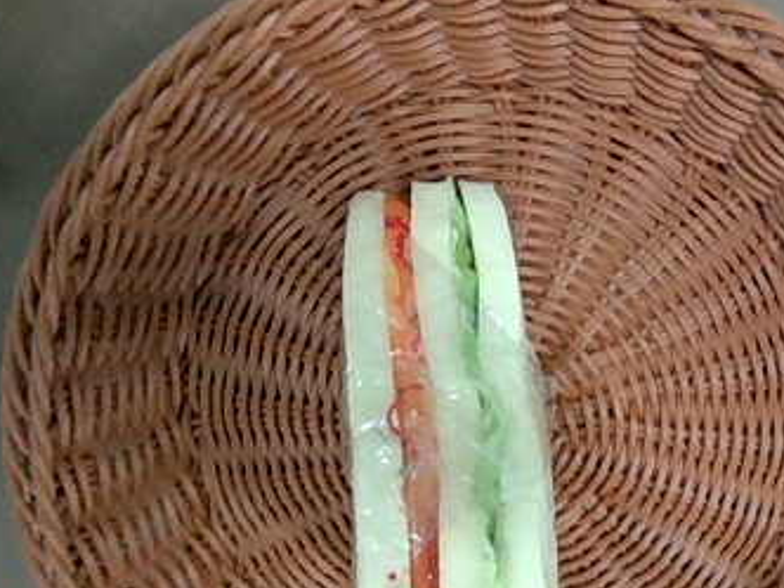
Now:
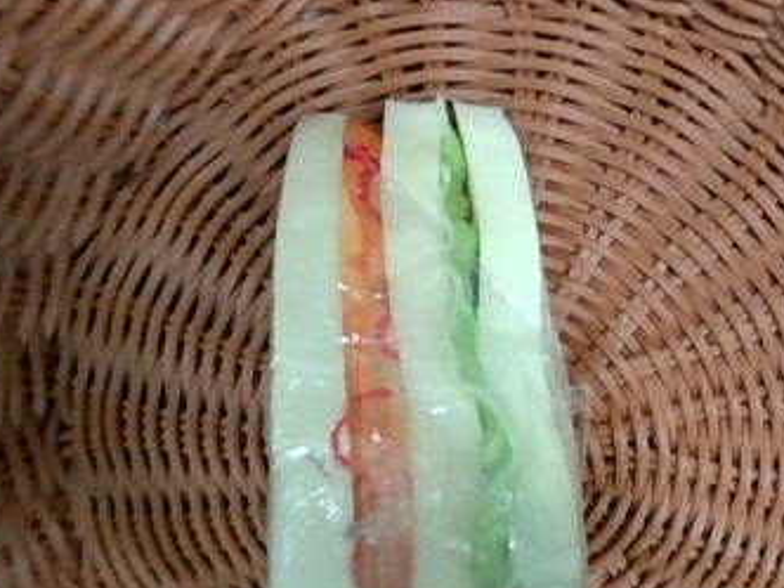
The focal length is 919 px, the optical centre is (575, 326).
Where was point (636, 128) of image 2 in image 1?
[591, 189]
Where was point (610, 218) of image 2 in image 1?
[574, 254]
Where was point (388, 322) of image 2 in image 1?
[419, 340]
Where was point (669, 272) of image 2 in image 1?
[618, 291]
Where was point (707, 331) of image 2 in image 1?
[646, 333]
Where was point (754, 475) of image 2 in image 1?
[686, 434]
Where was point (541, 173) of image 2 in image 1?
[524, 224]
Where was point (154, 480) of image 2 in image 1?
[259, 450]
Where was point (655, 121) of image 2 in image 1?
[604, 183]
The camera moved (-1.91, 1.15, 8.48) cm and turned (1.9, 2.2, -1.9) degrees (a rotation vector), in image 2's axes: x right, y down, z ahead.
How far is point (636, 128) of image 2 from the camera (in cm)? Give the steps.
Match in image 1: (591, 189)
Lens distortion: small
Without the rotation = (591, 189) rotated by (-1.9, -2.2, 1.9) degrees = (560, 220)
Disparity in y = 220 - 128 = 92 px
Pixels from centre = 220 - 326 = -106 px
Depth = (focal length × move down - pixels from centre × move ahead) / disparity = (919 × 1.15 - (-106) × 8.48) / 92 = (1056.85 - (-898.88)) / 92 = 1955.73 / 92 = 21.3 cm
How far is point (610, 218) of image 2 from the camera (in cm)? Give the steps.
Match in image 1: (574, 254)
Lens distortion: small
Without the rotation = (574, 254) rotated by (-1.9, -2.2, 1.9) degrees = (541, 284)
Disparity in x = 541 - 610 = -69 px
Pixels from centre = 541 - 575 = -34 px
Depth = (focal length × move right - pixels from centre × move ahead) / disparity = (919 × (-1.91) - (-34) × 8.48) / (-69) = (-1755.29 - (-288.32)) / (-69) = -1466.97 / (-69) = 21.3 cm
